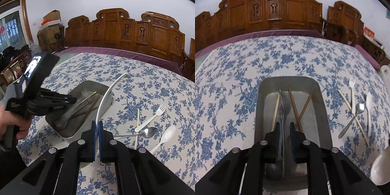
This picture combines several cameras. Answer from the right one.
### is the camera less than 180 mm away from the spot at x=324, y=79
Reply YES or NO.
NO.

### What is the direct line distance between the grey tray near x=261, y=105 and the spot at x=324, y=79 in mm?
207 mm

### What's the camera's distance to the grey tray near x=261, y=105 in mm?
The grey tray near x=261, y=105 sits about 181 mm away.

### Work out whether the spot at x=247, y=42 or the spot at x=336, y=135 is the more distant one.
The spot at x=247, y=42.

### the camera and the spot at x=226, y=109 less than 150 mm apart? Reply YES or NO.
NO.

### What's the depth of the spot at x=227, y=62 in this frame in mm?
Roughly 300 mm.

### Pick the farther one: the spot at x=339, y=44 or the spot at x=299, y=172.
I think the spot at x=339, y=44.

